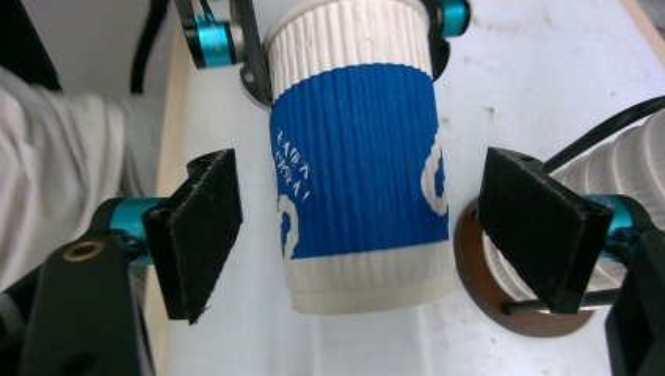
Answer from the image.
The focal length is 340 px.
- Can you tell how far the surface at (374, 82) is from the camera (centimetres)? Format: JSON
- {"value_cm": 10.4}
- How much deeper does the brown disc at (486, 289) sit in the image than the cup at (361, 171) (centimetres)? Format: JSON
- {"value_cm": 11.8}
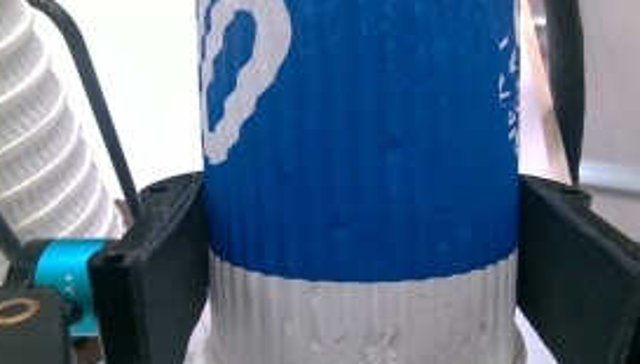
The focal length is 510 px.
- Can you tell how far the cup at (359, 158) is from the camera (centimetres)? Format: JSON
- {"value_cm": 7.8}
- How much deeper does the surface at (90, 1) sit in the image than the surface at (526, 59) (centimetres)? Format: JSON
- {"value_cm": 15.4}
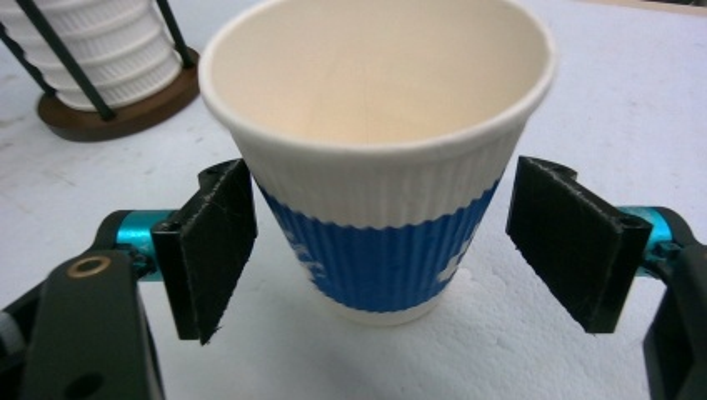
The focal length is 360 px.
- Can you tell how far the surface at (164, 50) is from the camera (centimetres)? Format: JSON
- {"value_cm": 22.6}
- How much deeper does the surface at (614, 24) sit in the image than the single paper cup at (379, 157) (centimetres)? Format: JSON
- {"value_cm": 20.4}
